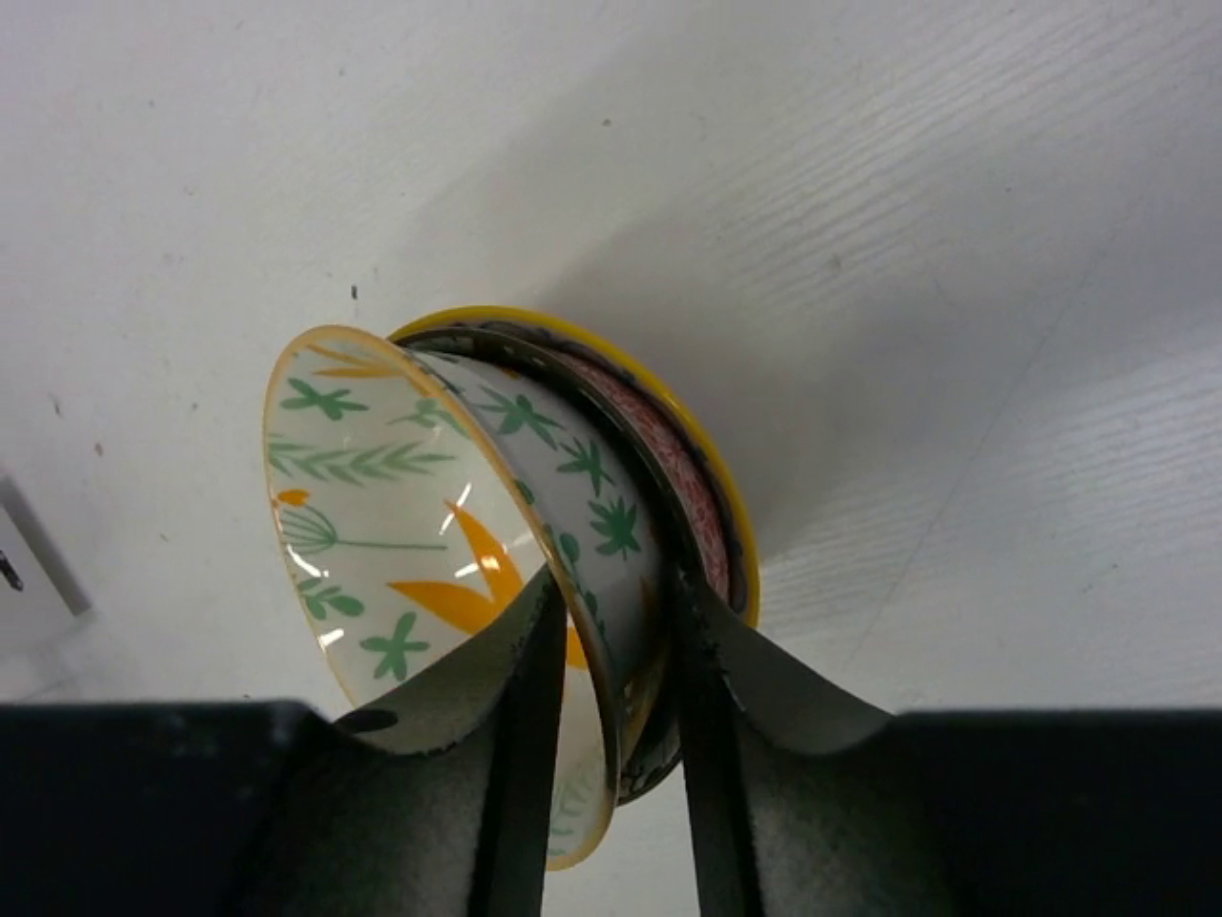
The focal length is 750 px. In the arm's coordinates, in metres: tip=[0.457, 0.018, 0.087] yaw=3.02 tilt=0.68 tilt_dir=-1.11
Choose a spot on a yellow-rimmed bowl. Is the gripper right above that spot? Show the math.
Yellow-rimmed bowl: at (736, 516)
Going straight down, the gripper lands at: (726, 458)
Error right in the image ≈ 0.017 m
Error up in the image ≈ 0.003 m
Image right, in the arm's axes = (cos(yaw), sin(yaw)) = (cos(3.02), sin(3.02)) = (-0.993, 0.121)
Image up, in the arm's axes = (-sin(yaw), cos(yaw)) = (-0.121, -0.993)
Move = error right × image right + error up × image up = 0.017 × (-0.993, 0.121) + 0.003 × (-0.121, -0.993) = (-0.017, -0.001) m
Target = tip + move = (0.457, 0.018) + (-0.017, -0.001) = (0.440, 0.017) m
Length of the move = √((-0.017)² + (-0.001)²) = 0.017 m
Lined up (within 0.02 m)? 0.017 < 0.02, so yes
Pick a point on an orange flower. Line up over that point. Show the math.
Orange flower: at (470, 585)
Going straight down, the gripper lands at: (726, 458)
Error right in the image ≈ -0.061 m
Error up in the image ≈ -0.034 m
Image right, in the arm's axes = (cos(yaw), sin(yaw)) = (cos(3.02), sin(3.02)) = (-0.993, 0.121)
Image up, in the arm's axes = (-sin(yaw), cos(yaw)) = (-0.121, -0.993)
Move = error right × image right + error up × image up = -0.061 × (-0.993, 0.121) + (-0.034) × (-0.121, -0.993) = (0.065, 0.026) m
Target = tip + move = (0.457, 0.018) + (0.065, 0.026) = (0.522, 0.044) m
Length of the move = √(0.065² + 0.026²) = 0.070 m
Already lined up (within 0.02 m)? 0.070 ≥ 0.02, so no
